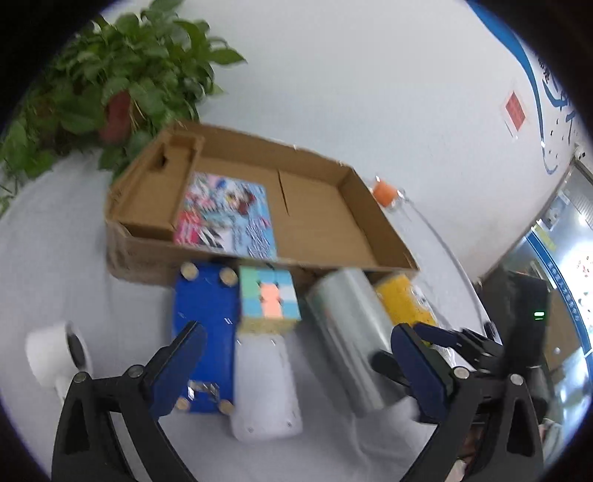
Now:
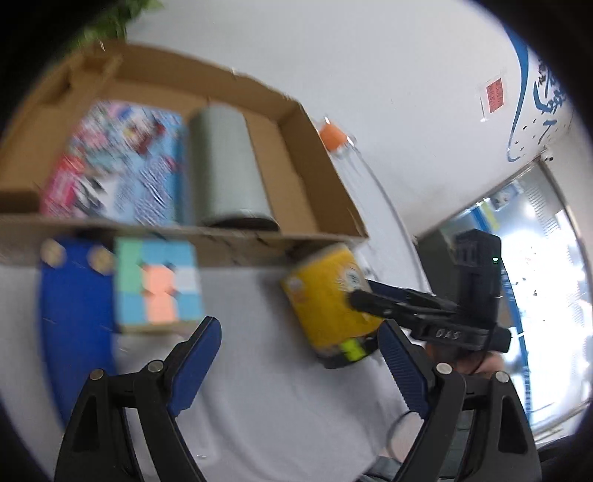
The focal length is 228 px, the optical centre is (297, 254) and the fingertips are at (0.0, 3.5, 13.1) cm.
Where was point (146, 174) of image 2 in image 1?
[249, 229]
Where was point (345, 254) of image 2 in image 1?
[404, 279]
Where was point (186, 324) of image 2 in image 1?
[288, 321]
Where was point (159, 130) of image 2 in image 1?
[251, 198]
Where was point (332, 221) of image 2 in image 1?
[388, 259]
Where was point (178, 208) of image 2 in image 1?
[277, 250]
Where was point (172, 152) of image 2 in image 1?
[264, 213]
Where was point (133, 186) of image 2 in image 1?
[242, 236]
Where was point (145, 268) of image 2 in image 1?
[260, 284]
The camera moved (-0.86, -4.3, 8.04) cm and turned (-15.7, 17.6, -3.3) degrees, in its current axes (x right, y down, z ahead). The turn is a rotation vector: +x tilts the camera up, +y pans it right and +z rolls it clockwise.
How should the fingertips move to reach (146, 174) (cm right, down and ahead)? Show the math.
In image 1: (249, 229)
Lens distortion: too large to triangulate
Depth by eye ≈ 15.2 cm
Right of the camera ≈ -12.7 cm
Down from the camera ≈ -6.7 cm
From the fingertips = (right, down, depth) − fingertips = (-12.7, -6.7, 15.2) − (0.0, 3.5, 13.1) = (-12.7, -10.2, 2.1) cm
If I closed now, would that point be between the fingertips? no
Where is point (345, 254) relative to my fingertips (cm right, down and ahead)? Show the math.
In image 1: (404, 279)
Lens distortion: too large to triangulate
Depth by eye ≈ 21.1 cm
Right of the camera ≈ 4.6 cm
Down from the camera ≈ 0.0 cm
From the fingertips = (right, down, depth) − fingertips = (4.6, 0.0, 21.1) − (0.0, 3.5, 13.1) = (4.6, -3.5, 8.0) cm
If I closed now, would that point be between the fingertips? no
